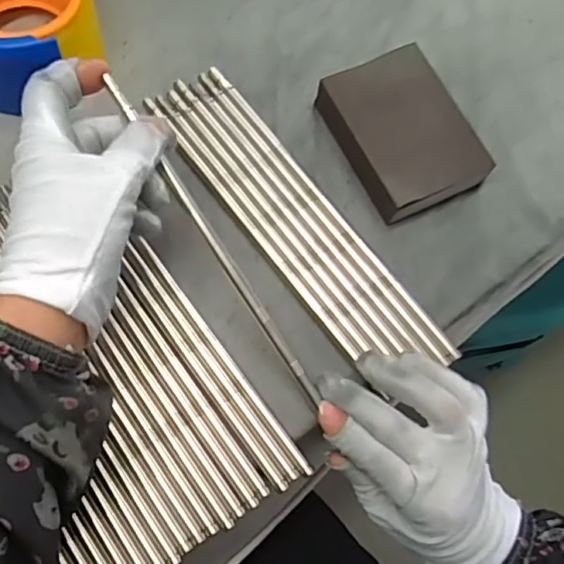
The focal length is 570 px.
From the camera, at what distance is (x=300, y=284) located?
338 mm

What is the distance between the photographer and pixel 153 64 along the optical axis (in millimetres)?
384

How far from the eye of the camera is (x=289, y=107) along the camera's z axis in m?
0.381

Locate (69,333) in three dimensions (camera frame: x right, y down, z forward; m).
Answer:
(-0.090, 0.022, 0.234)

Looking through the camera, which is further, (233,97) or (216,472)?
(233,97)

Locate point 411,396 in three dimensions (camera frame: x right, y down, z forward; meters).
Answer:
(0.066, 0.060, 0.296)

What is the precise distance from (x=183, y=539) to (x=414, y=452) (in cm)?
12.7

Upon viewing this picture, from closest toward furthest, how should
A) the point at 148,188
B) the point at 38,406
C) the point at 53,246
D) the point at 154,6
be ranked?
the point at 38,406, the point at 53,246, the point at 148,188, the point at 154,6

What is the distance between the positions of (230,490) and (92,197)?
0.166 metres

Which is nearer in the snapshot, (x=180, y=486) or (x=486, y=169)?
(x=180, y=486)

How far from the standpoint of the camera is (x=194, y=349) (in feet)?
1.041

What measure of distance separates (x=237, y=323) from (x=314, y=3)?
23.7 cm

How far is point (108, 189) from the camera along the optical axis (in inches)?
9.48

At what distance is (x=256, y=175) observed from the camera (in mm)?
361

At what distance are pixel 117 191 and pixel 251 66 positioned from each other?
18.6 cm

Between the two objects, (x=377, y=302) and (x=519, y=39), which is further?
(x=519, y=39)

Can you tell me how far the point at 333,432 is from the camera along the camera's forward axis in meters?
0.301

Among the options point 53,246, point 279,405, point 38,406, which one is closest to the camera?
point 38,406

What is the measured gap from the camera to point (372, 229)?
1.177ft

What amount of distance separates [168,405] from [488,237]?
0.221 metres

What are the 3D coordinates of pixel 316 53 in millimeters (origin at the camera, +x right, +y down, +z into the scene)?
(21, -152, 398)

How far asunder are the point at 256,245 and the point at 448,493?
17.4 centimetres

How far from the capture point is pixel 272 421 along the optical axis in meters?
0.309
